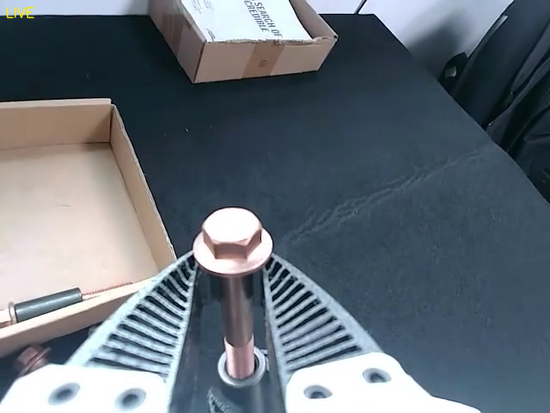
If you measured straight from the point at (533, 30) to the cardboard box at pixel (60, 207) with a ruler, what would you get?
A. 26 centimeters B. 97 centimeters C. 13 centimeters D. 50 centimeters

B.

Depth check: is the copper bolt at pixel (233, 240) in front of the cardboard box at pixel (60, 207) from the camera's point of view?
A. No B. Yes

B.

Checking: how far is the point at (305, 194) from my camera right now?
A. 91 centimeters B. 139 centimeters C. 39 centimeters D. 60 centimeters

C.

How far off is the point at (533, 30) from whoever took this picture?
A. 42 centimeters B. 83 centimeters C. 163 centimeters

B.

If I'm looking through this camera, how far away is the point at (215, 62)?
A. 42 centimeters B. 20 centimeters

A.

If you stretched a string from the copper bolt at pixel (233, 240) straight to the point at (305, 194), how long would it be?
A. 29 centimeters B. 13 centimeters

A.

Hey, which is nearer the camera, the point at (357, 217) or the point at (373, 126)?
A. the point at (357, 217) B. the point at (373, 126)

A.

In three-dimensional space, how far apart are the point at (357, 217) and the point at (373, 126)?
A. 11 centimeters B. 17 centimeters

B.

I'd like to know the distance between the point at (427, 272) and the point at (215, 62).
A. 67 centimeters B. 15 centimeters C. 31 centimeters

C.

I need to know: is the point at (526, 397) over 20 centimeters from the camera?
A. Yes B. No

A.

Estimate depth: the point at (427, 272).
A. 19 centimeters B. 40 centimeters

B.

